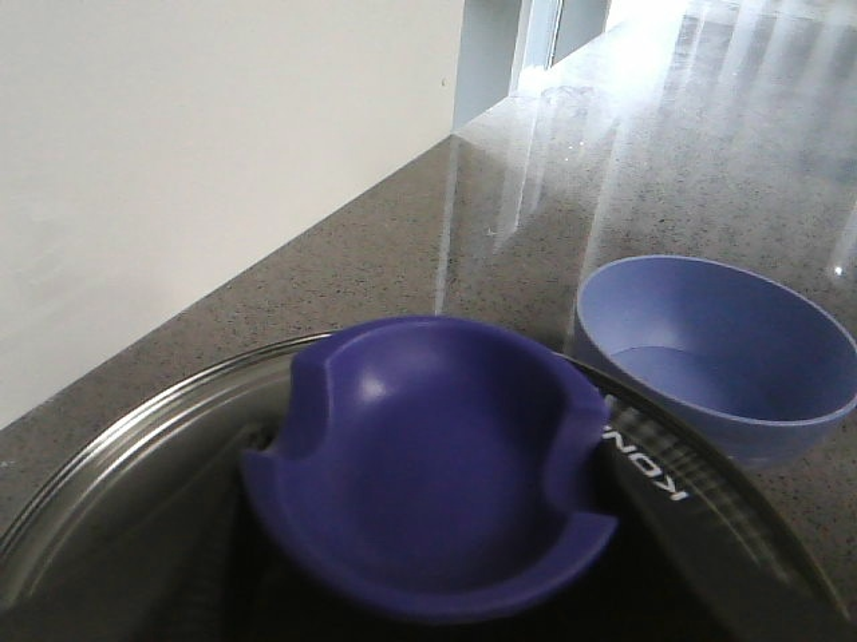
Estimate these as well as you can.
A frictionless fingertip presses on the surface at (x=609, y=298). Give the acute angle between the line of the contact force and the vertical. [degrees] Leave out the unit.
68
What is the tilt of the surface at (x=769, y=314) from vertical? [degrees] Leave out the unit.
18
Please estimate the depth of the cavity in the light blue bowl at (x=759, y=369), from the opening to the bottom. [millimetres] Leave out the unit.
53
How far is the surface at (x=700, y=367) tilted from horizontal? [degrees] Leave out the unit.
1
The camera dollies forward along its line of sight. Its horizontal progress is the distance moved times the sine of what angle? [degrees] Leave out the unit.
53
